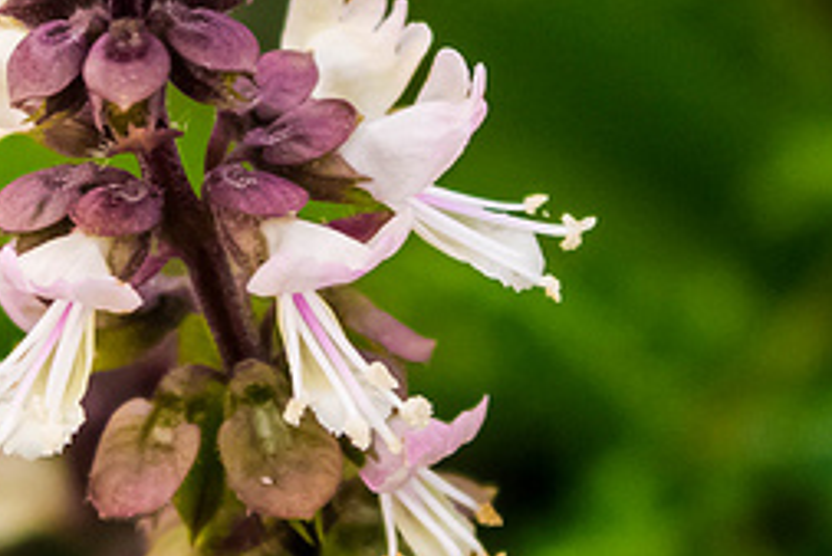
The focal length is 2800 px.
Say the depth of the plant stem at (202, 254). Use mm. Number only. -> 118
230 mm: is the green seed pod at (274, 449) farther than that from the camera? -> no
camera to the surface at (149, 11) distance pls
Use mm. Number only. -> 113
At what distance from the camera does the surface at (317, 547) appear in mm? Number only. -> 126
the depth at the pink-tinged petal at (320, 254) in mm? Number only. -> 112
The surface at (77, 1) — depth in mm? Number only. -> 115
